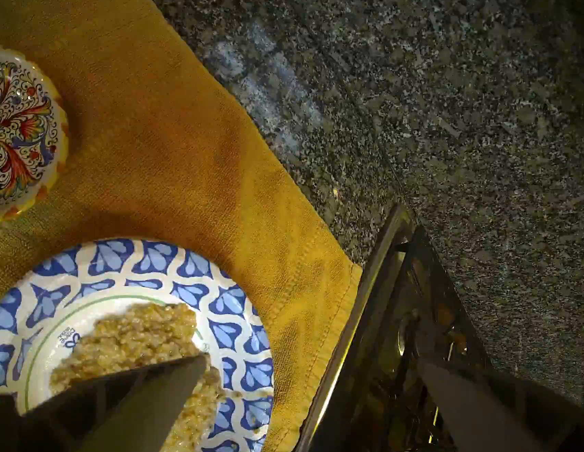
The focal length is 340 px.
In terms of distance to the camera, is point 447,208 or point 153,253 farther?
point 447,208

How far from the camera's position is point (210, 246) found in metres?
0.27

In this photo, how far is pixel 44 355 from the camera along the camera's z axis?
171mm

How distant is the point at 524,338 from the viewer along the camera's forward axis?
25.40 inches

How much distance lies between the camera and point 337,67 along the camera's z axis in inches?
17.70

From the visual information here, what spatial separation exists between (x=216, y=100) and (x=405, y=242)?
0.33 metres

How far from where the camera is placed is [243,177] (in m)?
0.30

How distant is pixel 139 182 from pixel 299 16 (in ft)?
1.05

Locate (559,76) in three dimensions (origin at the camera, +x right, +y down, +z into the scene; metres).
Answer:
(0.296, -0.176, 0.329)

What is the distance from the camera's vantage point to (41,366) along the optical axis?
168 millimetres

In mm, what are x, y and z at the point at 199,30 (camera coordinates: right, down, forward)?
(-87, -183, 310)

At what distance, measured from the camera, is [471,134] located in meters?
0.43

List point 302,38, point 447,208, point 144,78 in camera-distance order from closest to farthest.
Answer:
1. point 144,78
2. point 302,38
3. point 447,208

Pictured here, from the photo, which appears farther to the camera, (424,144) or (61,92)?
(424,144)

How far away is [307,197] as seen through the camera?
37.0cm

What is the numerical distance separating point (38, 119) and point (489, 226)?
1.869 feet

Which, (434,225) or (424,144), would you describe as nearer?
(424,144)

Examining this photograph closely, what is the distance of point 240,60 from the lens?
0.34 meters

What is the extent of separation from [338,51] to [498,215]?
1.093ft

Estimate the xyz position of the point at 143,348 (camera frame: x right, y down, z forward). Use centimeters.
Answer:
(-9.6, 7.7, 20.4)

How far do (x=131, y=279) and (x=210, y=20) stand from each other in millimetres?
262

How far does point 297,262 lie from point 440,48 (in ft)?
0.98

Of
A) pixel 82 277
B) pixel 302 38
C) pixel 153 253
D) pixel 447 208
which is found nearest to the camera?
pixel 82 277
